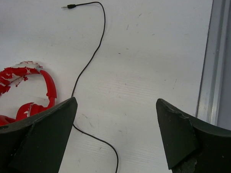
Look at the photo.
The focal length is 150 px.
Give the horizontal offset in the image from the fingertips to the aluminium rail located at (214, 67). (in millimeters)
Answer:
213 mm to the right
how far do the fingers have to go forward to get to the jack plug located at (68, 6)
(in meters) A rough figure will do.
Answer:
0.30 m
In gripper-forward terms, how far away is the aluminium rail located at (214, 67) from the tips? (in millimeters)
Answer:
163 mm
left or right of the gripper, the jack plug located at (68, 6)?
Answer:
left
